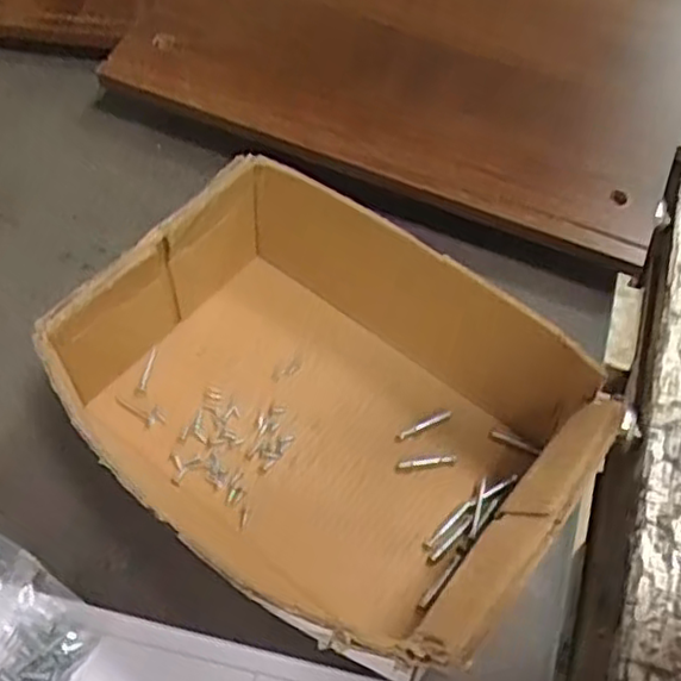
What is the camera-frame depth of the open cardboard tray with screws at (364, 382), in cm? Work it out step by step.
Edge pixels: (66, 296), (517, 598)
Real span parallel to the image plane ≈ 28.8 cm
Span in the image = √((517 − 66)² + (598 − 296)²) = 543 px
Focal length ≈ 780 px
Distance from the camera = focal length × real span / span in the image = 780 × 28.8 / 543 = 41.4 cm
